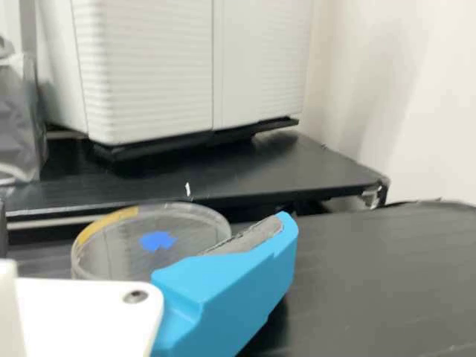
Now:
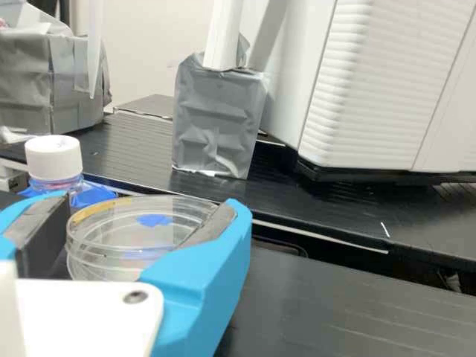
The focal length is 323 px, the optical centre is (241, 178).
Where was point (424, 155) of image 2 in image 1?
[219, 112]
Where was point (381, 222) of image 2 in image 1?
[187, 183]
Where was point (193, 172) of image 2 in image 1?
out of view
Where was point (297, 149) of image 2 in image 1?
[87, 133]
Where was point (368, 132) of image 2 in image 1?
[151, 100]
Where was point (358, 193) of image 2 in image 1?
[173, 163]
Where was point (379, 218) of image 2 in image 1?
[187, 181]
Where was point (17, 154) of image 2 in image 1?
out of view
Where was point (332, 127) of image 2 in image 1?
[108, 104]
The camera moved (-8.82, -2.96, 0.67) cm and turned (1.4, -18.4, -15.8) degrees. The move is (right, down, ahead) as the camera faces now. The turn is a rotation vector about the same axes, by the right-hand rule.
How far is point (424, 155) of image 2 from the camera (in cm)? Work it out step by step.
Same point in image 1: (219, 112)
Lens distortion: small
Corrected for the turn = (219, 112) rotated by (-1.4, 18.4, 15.8) degrees = (342, 129)
Parallax in x = 342 − 424 = -82 px
Pixels from centre = 342 − 241 = 101 px
Depth = (focal length × move right − pixels from centre × move ahead) ÷ parallax = (323 × (-8.82) − 101 × 0.67) ÷ (-82) = (-2848.86 − 67.67) ÷ (-82) = -2916.53 ÷ (-82) = 35.6 cm
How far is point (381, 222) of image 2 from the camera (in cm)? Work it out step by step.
Same point in image 1: (187, 183)
Lens distortion: small
Corrected for the turn = (187, 183) rotated by (-1.4, 18.4, 15.8) degrees = (290, 190)
Parallax in x = 290 − 381 = -91 px
Pixels from centre = 290 − 241 = 49 px
Depth = (focal length × move right − pixels from centre × move ahead) ÷ parallax = (323 × (-8.82) − 49 × 0.67) ÷ (-91) = (-2848.86 − 32.83) ÷ (-91) = -2881.69 ÷ (-91) = 31.7 cm
